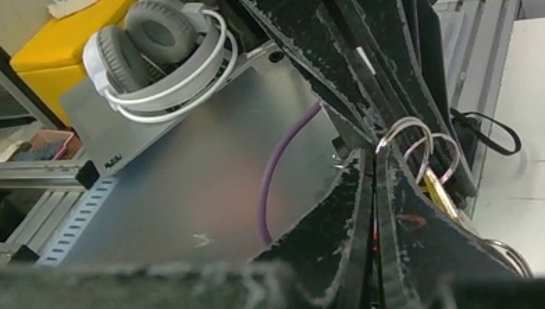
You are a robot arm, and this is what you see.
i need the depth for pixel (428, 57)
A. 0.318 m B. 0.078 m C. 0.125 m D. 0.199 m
D
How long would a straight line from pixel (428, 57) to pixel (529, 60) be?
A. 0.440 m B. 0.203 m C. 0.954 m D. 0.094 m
A
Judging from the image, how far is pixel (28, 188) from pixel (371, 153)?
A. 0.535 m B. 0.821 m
B
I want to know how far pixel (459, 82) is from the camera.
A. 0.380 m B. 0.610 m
B
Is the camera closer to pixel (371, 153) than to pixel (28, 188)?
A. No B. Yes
B
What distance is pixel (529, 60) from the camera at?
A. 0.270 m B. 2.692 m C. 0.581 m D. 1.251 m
C
